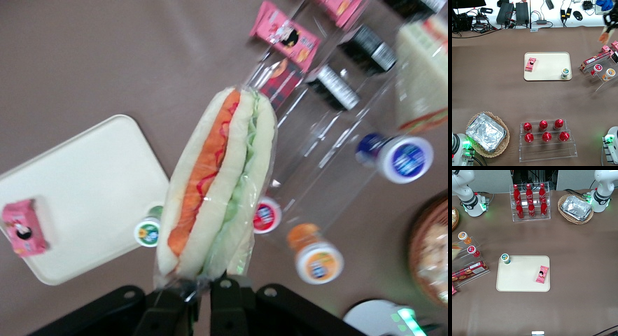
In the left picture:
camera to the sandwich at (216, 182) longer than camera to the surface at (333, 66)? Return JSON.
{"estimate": false}

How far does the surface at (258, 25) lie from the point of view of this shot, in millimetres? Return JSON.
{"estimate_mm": 444}

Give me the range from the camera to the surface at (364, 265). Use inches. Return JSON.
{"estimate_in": 24.1}

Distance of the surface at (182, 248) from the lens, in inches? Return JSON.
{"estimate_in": 5.0}

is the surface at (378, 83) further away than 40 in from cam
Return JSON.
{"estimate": false}

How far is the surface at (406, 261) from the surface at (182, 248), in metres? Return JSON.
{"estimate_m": 0.671}

